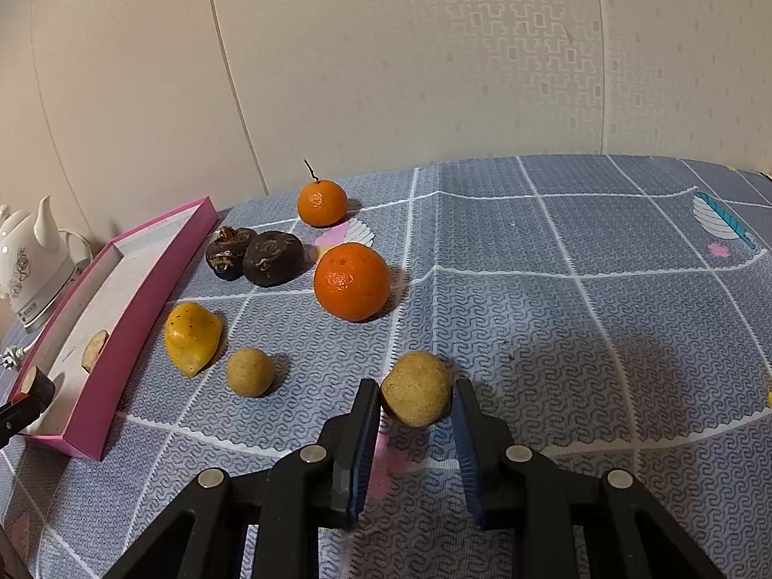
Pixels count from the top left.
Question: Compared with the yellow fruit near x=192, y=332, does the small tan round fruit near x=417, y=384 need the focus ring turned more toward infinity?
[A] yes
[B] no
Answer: B

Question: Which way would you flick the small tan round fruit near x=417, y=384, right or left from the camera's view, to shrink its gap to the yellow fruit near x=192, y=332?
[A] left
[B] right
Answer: A

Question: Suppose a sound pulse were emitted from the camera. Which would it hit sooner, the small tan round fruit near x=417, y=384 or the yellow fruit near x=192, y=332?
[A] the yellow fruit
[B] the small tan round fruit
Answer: B

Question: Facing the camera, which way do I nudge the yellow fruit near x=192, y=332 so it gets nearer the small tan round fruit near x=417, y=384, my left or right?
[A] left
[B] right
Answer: A

